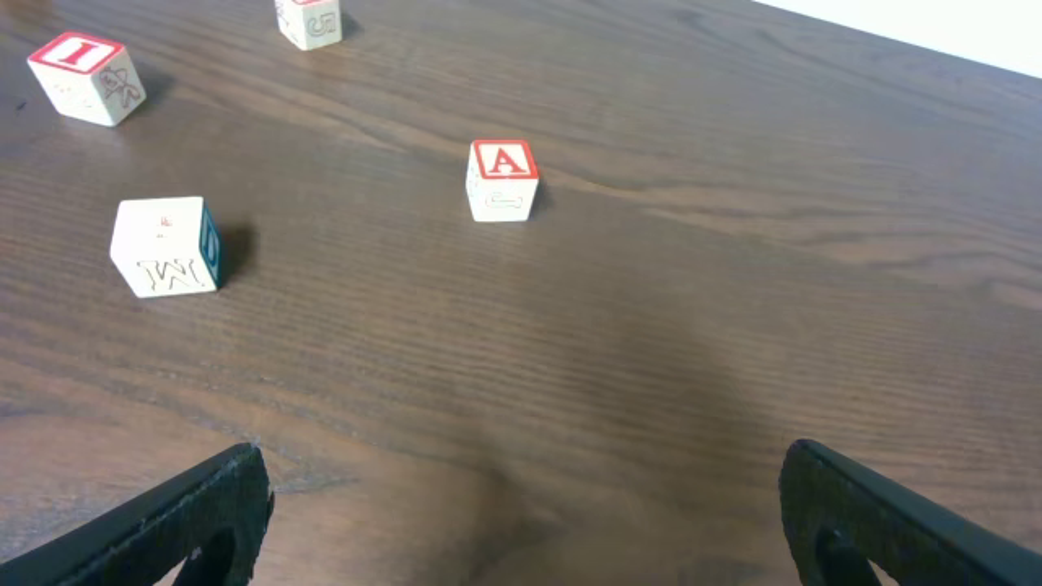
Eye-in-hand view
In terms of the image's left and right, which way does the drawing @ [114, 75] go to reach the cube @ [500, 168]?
right
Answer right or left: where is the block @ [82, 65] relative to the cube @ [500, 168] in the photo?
left
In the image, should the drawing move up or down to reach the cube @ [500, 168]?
down
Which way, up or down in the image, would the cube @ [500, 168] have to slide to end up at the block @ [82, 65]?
up
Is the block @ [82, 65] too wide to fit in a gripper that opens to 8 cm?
Nope
